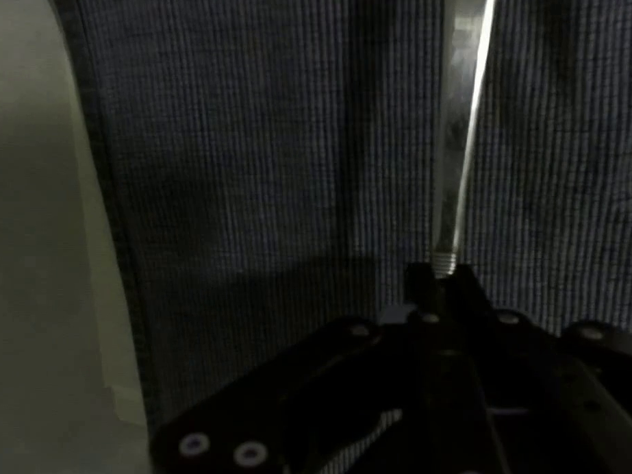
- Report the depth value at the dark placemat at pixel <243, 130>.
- 22.1 centimetres or so.
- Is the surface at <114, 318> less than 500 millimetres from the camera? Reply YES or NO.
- YES
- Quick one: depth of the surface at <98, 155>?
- It's 24.1 centimetres away.
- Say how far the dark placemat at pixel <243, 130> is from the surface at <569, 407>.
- 17.3 centimetres or so.
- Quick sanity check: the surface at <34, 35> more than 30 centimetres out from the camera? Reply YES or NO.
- NO
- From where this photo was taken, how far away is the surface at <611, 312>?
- Looks like 19.4 centimetres.
